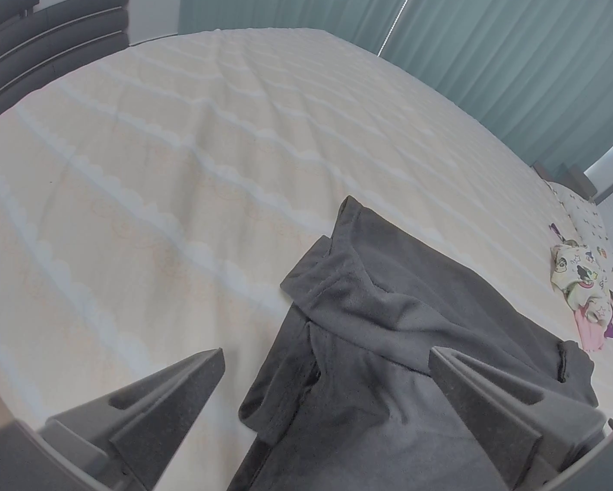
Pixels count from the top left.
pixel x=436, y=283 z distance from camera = 18.7 centimeters
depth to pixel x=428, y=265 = 19.6 centimeters
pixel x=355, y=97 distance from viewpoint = 38.7 centimeters
